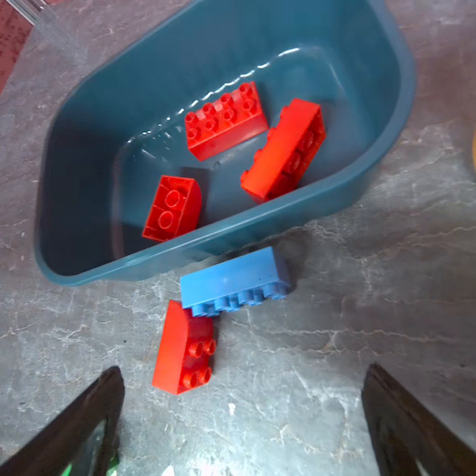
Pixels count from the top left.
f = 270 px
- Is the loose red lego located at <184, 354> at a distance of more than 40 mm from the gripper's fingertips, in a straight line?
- yep
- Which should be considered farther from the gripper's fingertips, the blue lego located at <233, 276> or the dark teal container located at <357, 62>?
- the dark teal container
